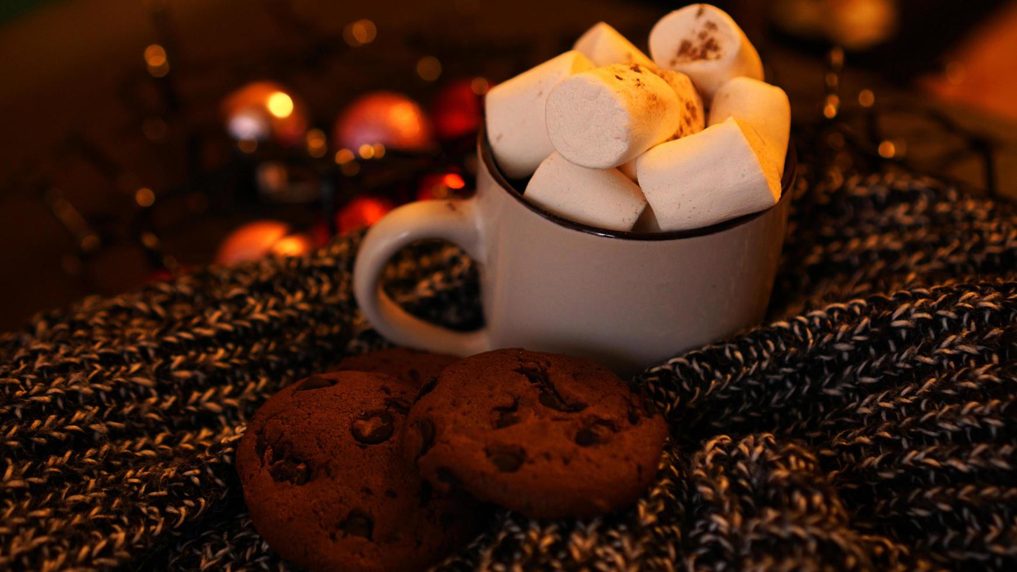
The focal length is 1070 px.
Query: closest to cam between the mug handle and the chocolate chip cookie seen at <535, 433>? Answer in a sentence.
Result: Weighing the mug handle against the chocolate chip cookie seen at <535, 433> for camera distance, the nearer is the chocolate chip cookie.
Query: Does a 7 centimetres opening suffice to grasp the mug handle across its width?
Result: Yes.
Query: How wide is the marshmallow seen at <709, 177> where the fingers would close on it? Answer in a sentence.
Result: The breadth of the marshmallow seen at <709, 177> is about 2.5 centimetres.
